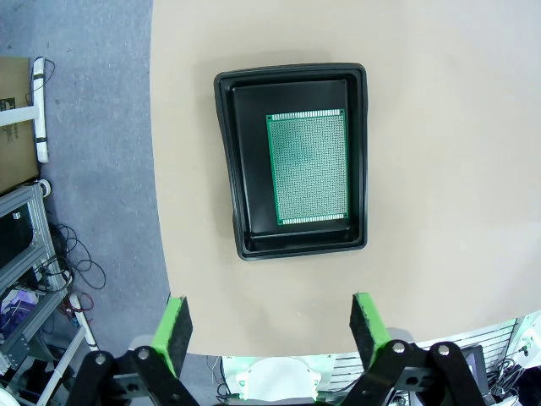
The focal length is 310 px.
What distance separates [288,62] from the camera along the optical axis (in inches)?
10.90

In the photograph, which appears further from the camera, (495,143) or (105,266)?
(105,266)

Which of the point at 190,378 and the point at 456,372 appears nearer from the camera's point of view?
the point at 456,372

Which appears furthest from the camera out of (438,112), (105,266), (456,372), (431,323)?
(105,266)

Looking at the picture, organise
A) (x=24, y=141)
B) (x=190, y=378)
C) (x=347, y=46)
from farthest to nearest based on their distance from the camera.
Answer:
(x=190, y=378) > (x=24, y=141) > (x=347, y=46)

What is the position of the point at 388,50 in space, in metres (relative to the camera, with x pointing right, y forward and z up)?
(0.123, 0.272, 0.163)

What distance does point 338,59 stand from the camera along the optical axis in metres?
0.276

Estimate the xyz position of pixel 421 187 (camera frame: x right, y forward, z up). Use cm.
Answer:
(17.6, 32.6, 2.3)

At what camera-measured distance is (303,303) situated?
0.378m

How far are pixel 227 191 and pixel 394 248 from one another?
0.211 metres

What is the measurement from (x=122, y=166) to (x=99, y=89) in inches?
13.52

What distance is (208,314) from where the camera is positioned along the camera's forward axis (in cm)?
38.2

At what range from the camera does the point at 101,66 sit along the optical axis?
3.323 feet

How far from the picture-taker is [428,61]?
27.4 centimetres

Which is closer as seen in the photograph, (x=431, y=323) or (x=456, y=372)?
(x=456, y=372)

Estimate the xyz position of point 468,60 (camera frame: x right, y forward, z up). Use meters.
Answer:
(0.230, 0.272, 0.170)

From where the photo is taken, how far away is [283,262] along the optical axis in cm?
35.5

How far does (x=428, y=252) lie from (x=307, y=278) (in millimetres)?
164

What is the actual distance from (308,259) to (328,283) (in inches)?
1.81

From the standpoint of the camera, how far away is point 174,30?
0.261m

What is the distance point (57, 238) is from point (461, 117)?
166.3 cm

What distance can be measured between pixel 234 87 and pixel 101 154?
1.111 m

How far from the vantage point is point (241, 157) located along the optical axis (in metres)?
0.305
